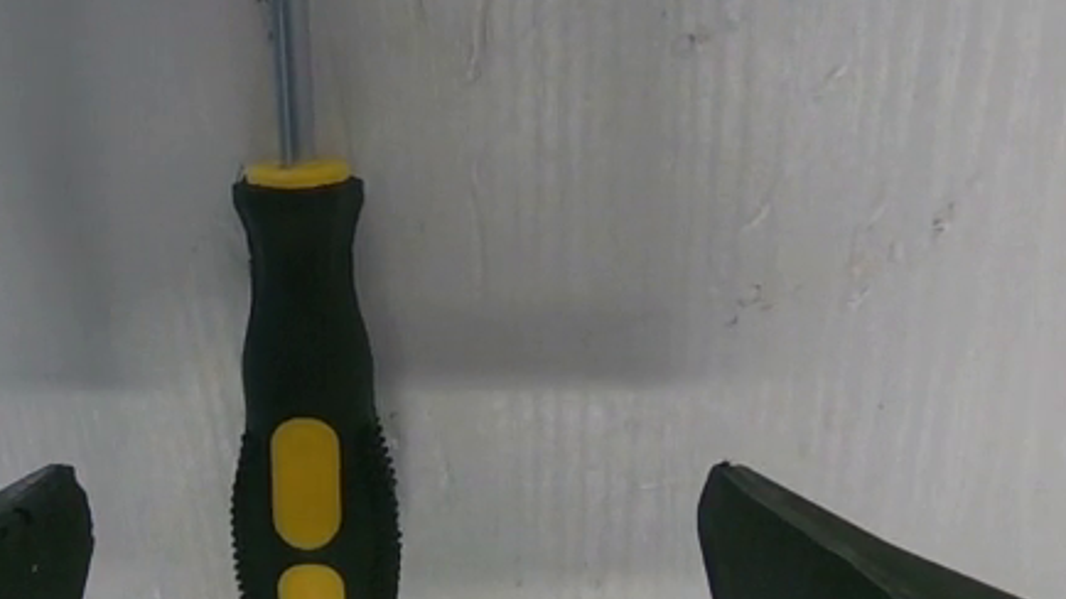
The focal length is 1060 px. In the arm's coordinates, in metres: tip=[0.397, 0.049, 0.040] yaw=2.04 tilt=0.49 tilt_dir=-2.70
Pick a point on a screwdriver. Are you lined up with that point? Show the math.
Screwdriver: at (315, 499)
Spot straight below the gripper: (395, 472)
Error right in the picture ≈ -0.011 m
Error up in the picture ≈ 0.000 m
Picture right, in the arm's axes = (cos(yaw), sin(yaw)) = (cos(2.04), sin(2.04)) = (-0.452, 0.892)
Picture up, in the arm's axes = (-sin(yaw), cos(yaw)) = (-0.892, -0.452)
Move = error right × picture right + error up × picture up = -0.011 × (-0.452, 0.892) + 0.000 × (-0.892, -0.452) = (0.005, -0.010) m
Goal = tip + move = (0.397, 0.049) + (0.005, -0.010) = (0.402, 0.039) m
Distance to move = √(0.005² + (-0.010)²) = 0.011 m
Lined up (within 0.02 m)? 0.011 < 0.02, so yes
